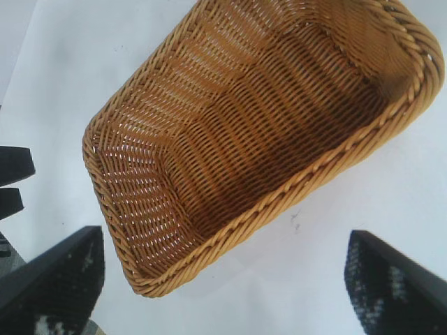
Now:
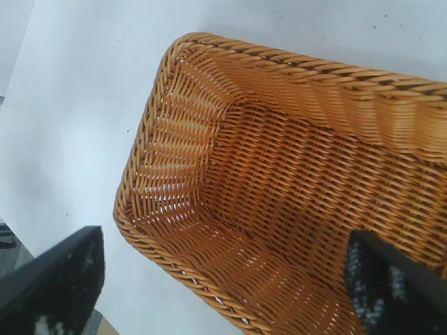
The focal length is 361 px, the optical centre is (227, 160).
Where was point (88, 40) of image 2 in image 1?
[85, 51]
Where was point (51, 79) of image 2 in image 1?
[47, 89]
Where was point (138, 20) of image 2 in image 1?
[134, 32]
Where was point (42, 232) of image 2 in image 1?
[36, 241]
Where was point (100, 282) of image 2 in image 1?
on the gripper
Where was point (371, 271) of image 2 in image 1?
on the gripper
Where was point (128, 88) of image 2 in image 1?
hidden
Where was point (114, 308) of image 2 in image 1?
[108, 318]
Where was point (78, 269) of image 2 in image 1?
on the gripper
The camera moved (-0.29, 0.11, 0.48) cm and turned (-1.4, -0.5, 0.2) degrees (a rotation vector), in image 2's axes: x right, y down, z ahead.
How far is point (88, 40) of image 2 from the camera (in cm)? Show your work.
Same point in image 1: (85, 51)
Lens distortion: small
Without the rotation = (85, 51) rotated by (1.4, 0.5, -0.2) degrees = (87, 42)
Shift in y = 42 - 40 = 2 px, too small to triangulate
Depth: about 49.4 cm
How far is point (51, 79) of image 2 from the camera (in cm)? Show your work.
Same point in image 1: (47, 89)
Lens distortion: small
Without the rotation = (47, 89) rotated by (1.4, 0.5, -0.2) degrees = (50, 81)
Shift in y = 81 - 79 = 2 px, too small to triangulate
Depth: about 53.6 cm
